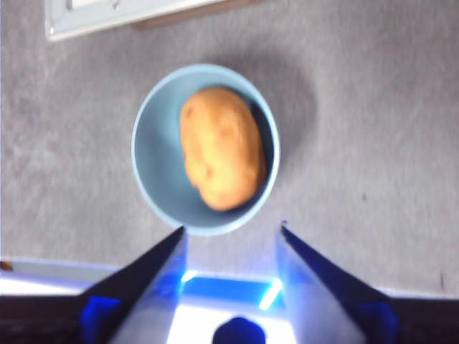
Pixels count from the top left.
**Straight-line distance, gripper fingertips to the blue bowl at (154, 179)?**
Approximately 0.146 meters

